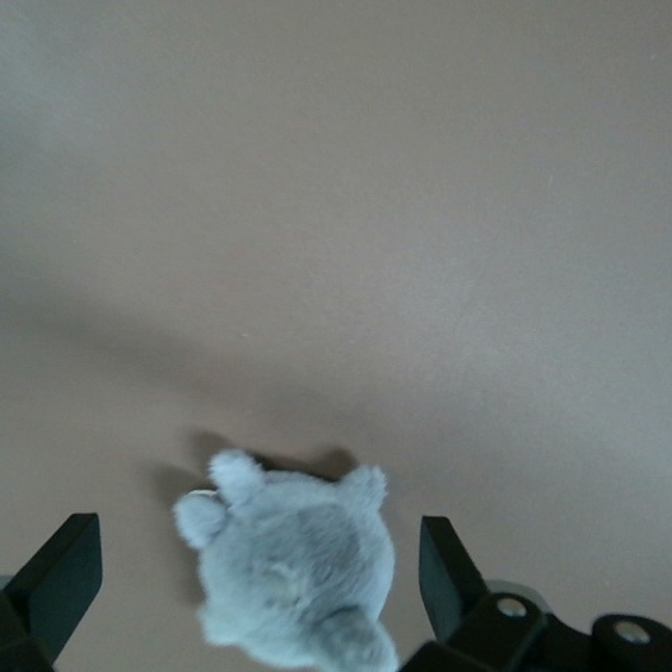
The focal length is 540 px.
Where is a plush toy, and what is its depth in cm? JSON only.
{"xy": [290, 583], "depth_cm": 23.1}
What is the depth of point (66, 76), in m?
0.238
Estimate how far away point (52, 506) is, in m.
0.272
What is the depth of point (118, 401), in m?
0.267
